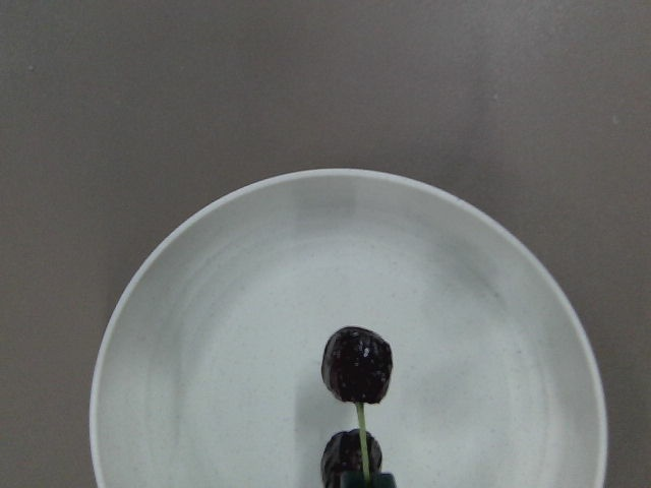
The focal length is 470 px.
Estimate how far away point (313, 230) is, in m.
0.21
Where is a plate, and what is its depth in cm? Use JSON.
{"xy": [211, 397], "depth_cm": 21.1}
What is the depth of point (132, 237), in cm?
22.6
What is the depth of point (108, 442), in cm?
19.1
